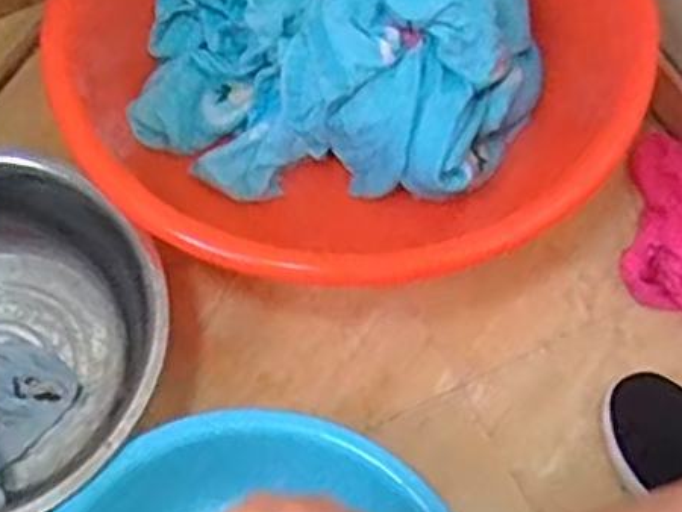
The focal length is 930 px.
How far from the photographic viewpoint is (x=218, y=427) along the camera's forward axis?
2.340 feet

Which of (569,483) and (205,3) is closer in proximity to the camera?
(569,483)

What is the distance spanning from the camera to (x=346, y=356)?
83.7cm

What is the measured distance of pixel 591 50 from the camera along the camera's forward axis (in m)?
0.90

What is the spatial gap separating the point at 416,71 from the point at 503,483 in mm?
374

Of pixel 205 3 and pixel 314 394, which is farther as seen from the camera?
pixel 205 3

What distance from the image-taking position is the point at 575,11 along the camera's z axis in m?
0.92

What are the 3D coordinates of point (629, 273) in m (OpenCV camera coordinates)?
(0.267, 0.016, 0.882)

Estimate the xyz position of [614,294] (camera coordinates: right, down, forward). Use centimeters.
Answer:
(25.4, 3.6, 88.6)

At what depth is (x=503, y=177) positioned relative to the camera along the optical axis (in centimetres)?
95.7

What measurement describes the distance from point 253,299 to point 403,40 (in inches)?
10.73

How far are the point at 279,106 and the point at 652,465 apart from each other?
1.495ft

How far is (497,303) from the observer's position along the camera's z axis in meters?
0.88

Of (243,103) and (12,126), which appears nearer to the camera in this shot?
(243,103)

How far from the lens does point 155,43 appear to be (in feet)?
3.16

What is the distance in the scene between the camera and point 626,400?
2.637 feet

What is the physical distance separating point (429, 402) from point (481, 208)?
0.778 feet

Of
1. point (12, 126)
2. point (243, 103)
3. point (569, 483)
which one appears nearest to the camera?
point (569, 483)

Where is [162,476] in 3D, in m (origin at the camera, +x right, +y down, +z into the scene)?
(-0.137, 0.170, 0.703)

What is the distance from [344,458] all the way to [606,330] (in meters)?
0.31

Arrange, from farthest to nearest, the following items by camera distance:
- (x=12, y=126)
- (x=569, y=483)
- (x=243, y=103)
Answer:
(x=12, y=126), (x=243, y=103), (x=569, y=483)

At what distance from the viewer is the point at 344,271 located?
0.72 meters

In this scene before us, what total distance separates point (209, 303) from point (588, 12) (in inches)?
17.90
